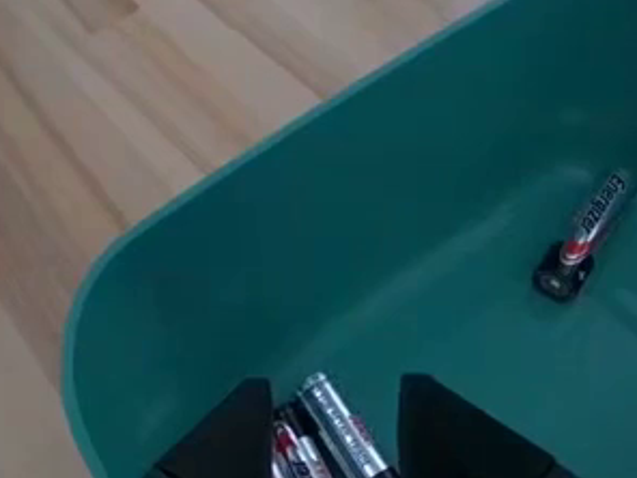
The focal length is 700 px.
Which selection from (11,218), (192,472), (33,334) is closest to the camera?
(192,472)

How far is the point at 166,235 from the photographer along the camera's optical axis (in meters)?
0.156

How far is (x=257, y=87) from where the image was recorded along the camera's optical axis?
0.946 feet

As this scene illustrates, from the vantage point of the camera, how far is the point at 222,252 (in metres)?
0.171

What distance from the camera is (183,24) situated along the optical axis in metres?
0.312

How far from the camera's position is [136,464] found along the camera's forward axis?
0.142 m

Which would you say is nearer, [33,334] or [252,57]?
[33,334]

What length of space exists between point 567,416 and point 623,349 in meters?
0.028

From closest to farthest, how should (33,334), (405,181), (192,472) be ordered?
(192,472)
(405,181)
(33,334)

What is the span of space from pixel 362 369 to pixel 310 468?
0.036 meters

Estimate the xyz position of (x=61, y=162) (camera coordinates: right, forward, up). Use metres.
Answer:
(-0.102, 0.270, 0.030)

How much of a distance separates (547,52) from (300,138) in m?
0.084

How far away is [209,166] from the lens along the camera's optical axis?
266 mm

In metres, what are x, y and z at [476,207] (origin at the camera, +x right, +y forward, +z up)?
(0.050, 0.231, 0.010)

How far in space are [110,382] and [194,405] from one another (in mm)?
43

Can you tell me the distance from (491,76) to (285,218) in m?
0.071

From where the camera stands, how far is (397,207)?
0.677ft

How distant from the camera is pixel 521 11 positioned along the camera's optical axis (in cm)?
19.2

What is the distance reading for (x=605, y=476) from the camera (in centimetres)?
19.2

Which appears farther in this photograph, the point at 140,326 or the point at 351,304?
the point at 351,304

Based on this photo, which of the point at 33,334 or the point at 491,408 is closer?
the point at 491,408

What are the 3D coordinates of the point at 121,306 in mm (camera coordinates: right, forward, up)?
(-43, 151, -15)

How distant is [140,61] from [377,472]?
0.663ft
